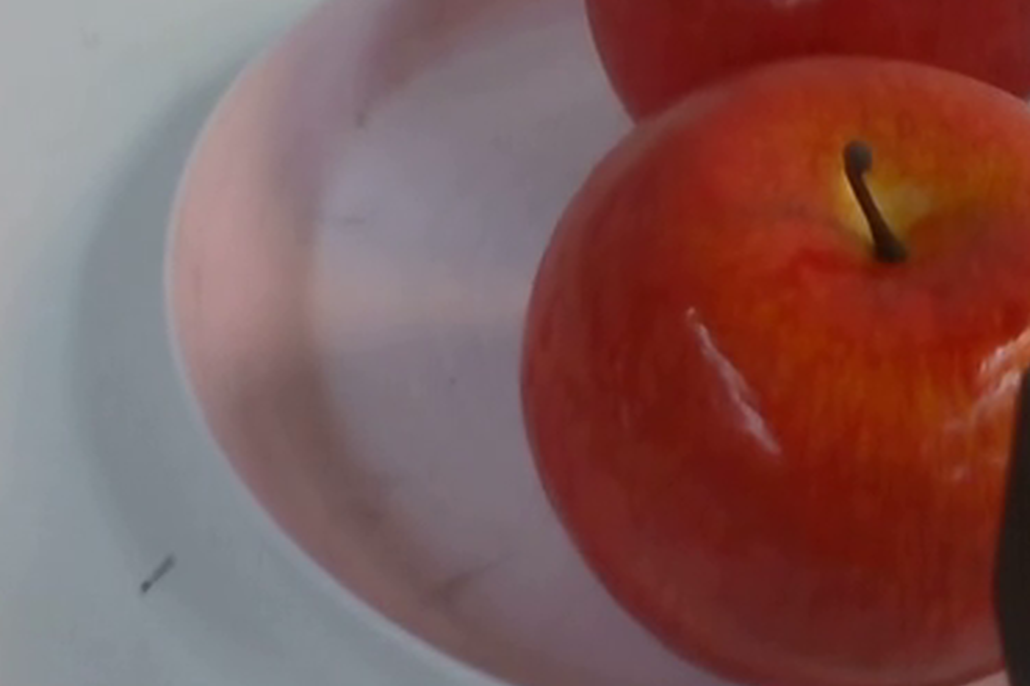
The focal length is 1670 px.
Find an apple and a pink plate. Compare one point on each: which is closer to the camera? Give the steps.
Apple: at (809, 275), depth ≈ 18.4 cm
Pink plate: at (386, 170), depth ≈ 29.7 cm
Depths: 18.4 < 29.7
Answer: apple
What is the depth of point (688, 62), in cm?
25.1
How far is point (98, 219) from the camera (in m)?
0.29
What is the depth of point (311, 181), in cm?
28.8
